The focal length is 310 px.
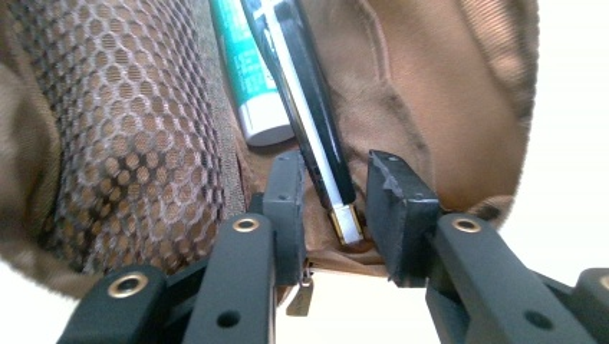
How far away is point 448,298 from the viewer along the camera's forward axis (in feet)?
0.229

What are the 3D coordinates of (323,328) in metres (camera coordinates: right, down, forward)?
(0.008, 0.069, 0.136)

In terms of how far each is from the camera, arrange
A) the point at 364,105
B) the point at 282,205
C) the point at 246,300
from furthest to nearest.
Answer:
1. the point at 364,105
2. the point at 282,205
3. the point at 246,300

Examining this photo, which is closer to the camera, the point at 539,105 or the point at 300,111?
the point at 300,111

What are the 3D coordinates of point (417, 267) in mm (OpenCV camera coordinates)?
(29, 25, 81)

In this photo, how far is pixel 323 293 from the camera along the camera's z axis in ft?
0.453

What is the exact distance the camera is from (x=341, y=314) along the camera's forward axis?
0.137 m

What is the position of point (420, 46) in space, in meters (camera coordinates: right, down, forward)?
(0.054, -0.059, 0.145)

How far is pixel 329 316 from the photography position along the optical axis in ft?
0.449

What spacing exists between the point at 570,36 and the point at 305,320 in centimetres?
20.6

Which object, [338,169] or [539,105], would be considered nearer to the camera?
[338,169]

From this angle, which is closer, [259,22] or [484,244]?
[484,244]

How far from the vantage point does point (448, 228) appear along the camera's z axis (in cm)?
7.2

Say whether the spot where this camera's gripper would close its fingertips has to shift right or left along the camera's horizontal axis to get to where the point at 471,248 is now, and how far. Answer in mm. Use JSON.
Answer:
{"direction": "right", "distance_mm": 25}

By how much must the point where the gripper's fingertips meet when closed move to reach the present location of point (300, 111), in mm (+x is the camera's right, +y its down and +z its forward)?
(-11, -25, 7)

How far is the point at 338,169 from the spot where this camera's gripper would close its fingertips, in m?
0.010

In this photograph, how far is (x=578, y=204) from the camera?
155 millimetres

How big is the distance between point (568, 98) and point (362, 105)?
0.113 m

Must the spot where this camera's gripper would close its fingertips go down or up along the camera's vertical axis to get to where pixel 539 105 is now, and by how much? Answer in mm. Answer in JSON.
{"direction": "up", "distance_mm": 37}

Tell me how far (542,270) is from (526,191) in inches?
1.50

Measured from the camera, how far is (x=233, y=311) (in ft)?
0.167

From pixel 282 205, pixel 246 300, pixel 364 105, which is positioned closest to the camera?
pixel 246 300

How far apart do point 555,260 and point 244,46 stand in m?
0.179

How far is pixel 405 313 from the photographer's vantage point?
0.140m

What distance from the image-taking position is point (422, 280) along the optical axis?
8.2cm

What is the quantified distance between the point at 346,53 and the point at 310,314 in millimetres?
125

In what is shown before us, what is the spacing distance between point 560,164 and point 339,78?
4.78 inches
